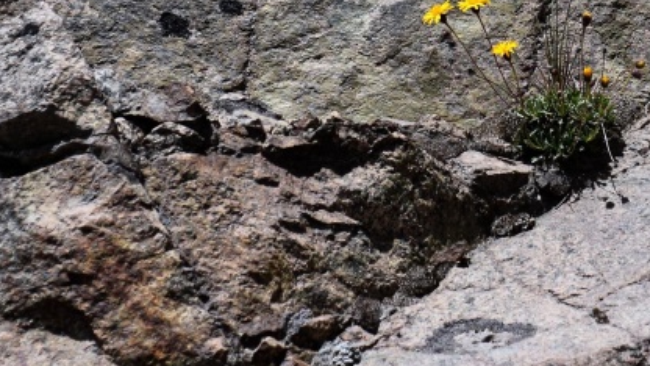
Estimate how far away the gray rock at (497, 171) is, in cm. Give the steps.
Edges: (452, 163), (529, 184)
Actual span ~ 24.0 cm
Span in pixels = sqrt((529 - 452)**2 + (184 - 163)**2) = 80 px
Focal length ~ 1440 px
Depth = focal length * actual span / span in pixels = 1440 * 24.0 / 80 = 432.0 cm
